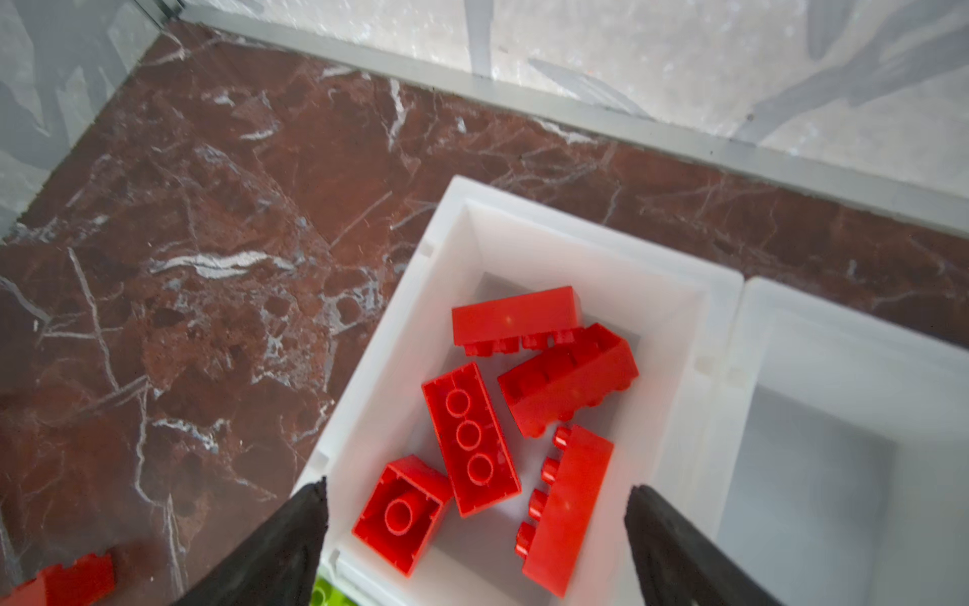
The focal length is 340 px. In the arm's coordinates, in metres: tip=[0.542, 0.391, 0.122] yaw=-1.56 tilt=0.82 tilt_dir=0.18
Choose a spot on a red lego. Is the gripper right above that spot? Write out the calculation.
Red lego: pixel (482, 476)
Where the gripper would land: (495, 471)
Error right in the image: about -0.006 m
Error up in the image: about -0.002 m
Image right, in the arm's axes = (cos(yaw), sin(yaw)) = (cos(-1.56), sin(-1.56)) = (0.011, -1.000)
Image up, in the arm's axes = (-sin(yaw), cos(yaw)) = (1.000, 0.011)
Move = error right * image right + error up * image up = -0.006 * (0.011, -1.000) + (-0.002) * (1.000, 0.011) = (-0.002, 0.006) m
New position = tip + move = (0.542, 0.391) + (-0.002, 0.006) = (0.540, 0.397) m
Distance to move = sqrt((-0.002)^2 + 0.006^2) = 0.006 m
Lined up (within 0.02 m)? 0.006 < 0.02, so yes
